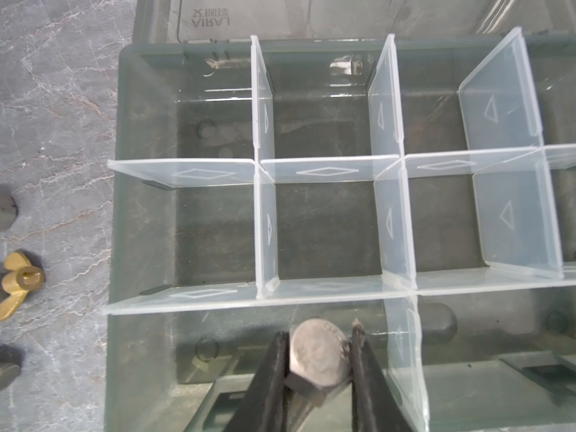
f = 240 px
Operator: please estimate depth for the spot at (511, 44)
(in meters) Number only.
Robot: 0.120
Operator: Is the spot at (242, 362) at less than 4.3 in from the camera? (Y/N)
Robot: N
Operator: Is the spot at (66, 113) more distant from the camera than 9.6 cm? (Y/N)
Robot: Y
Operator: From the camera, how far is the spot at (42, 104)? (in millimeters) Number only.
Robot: 199
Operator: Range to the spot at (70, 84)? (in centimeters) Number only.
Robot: 19.9
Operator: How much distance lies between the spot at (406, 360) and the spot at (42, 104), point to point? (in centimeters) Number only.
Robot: 29.3
